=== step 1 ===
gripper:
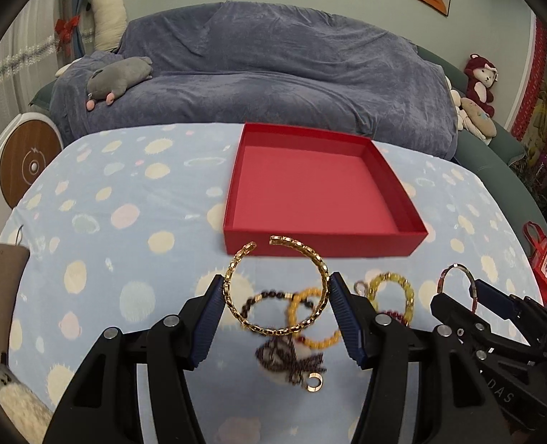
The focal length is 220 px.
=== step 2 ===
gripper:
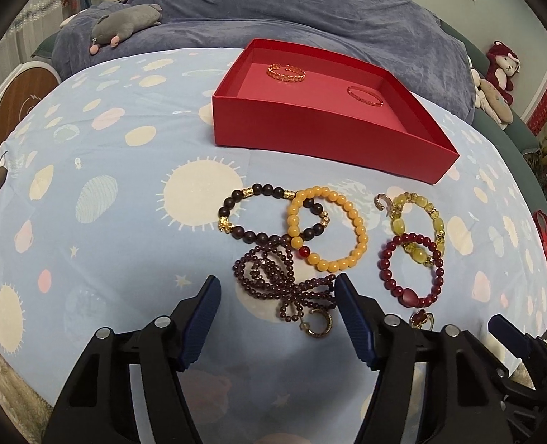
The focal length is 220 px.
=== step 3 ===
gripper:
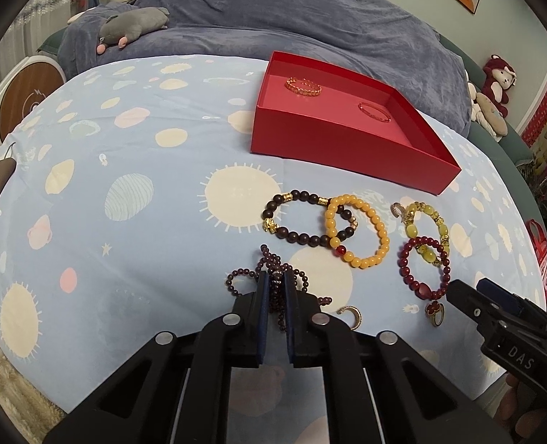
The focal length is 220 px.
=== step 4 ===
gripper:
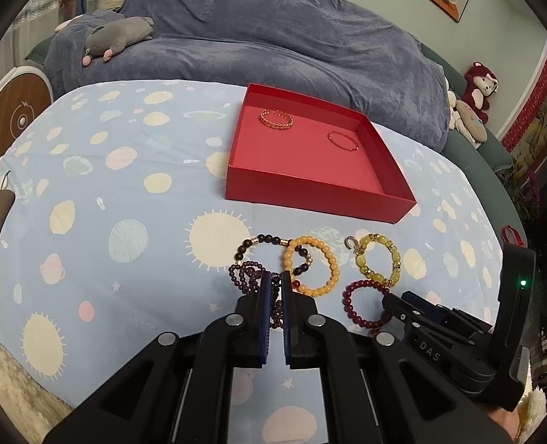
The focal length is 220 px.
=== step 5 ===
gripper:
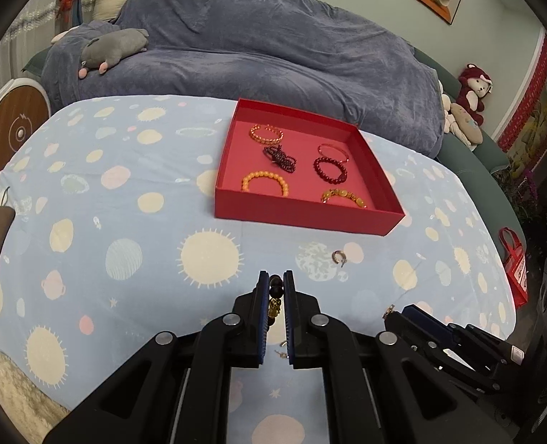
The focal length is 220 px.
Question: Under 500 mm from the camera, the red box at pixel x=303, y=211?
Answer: Yes.

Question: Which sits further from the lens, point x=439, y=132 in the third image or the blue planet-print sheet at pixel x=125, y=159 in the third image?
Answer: Point x=439, y=132 in the third image.

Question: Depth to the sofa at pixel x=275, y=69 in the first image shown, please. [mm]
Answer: 994 mm.

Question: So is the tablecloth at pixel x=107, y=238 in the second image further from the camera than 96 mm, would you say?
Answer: Yes.

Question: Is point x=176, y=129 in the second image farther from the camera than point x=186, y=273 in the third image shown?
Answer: Yes.

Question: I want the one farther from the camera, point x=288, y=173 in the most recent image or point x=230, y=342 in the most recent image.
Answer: Point x=288, y=173 in the most recent image.

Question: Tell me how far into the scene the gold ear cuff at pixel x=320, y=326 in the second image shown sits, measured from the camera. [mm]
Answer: 118 mm.

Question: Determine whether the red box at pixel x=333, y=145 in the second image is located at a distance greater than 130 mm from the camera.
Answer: Yes.

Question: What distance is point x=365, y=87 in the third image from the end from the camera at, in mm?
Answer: 330 mm.

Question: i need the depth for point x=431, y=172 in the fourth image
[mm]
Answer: 443 mm.

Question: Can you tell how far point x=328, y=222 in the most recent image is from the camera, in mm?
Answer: 264 mm.

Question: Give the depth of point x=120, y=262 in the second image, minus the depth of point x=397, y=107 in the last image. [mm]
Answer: -813 mm.

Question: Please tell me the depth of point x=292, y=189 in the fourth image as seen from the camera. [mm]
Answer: 230 mm.

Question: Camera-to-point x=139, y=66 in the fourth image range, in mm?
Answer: 616 mm.

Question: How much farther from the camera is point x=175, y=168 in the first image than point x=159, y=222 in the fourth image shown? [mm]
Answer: 134 mm.

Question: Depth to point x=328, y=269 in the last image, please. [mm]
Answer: 244 mm.

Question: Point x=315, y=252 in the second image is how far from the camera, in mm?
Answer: 143 mm.

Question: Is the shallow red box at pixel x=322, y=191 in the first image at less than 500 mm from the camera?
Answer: Yes.

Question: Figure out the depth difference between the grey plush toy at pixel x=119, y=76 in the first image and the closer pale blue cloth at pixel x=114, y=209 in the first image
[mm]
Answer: 426 mm.

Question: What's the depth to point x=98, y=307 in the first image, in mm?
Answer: 173 mm.

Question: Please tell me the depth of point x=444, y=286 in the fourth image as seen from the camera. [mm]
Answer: 246 mm.

